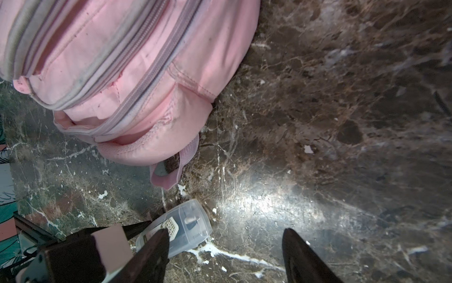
In the approach direction, what's the distance between the fingertips and the pink strap near (167, 181), in centimeters? Leave out the unit.

9.1

Tool tip moves 4.5 centimeters along its heading. Still short of the bag near (129, 67) afterwards? Return a boolean.

True

Tell me whether the hand should shift up or down, as the wrist camera sees it, to point at the bag near (129, 67).

up

Report fingertip-to-zip near (143, 89) range. Measure in centimeters. Leave out the unit.

11.7

Give the horizontal offset in the image from the fingertips to the bag near (129, 67). Measure in centimeters.

left 7.8

I need to line up with the pink strap near (167, 181). How far sideways, in centimeters?

left 6.6

